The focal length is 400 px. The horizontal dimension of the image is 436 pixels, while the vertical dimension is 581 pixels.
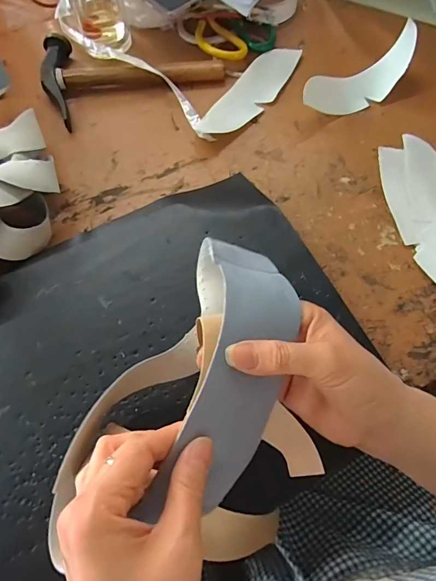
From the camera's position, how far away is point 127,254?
1.352 ft

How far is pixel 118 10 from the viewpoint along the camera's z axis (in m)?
0.532

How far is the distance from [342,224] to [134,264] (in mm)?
236

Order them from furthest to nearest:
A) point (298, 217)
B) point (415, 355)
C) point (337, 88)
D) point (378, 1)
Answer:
point (378, 1) > point (337, 88) > point (298, 217) > point (415, 355)

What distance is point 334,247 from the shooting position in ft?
1.437

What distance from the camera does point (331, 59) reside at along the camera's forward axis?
0.547 m

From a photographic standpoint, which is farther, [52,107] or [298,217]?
[52,107]

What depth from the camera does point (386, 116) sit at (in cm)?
50.7

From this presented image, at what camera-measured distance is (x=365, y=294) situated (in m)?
0.413

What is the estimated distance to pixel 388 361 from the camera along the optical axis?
38.7 cm

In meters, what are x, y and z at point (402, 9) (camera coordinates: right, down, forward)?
(0.273, -0.416, 0.587)

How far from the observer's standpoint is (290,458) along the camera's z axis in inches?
13.06

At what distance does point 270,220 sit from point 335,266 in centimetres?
8.5

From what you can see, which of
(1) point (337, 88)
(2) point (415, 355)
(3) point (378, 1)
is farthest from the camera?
(3) point (378, 1)

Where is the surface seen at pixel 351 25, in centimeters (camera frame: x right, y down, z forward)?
(19.1, -37.9, 56.7)

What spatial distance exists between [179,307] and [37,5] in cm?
60.1

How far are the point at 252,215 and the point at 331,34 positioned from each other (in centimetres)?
33.7

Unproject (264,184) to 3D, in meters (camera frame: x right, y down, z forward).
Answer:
(0.055, -0.126, 0.471)

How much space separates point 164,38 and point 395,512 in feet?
2.186

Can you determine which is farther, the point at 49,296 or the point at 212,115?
the point at 212,115

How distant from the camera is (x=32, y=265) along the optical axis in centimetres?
40.7

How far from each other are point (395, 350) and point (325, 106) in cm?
31.2

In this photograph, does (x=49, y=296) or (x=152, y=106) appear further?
(x=152, y=106)
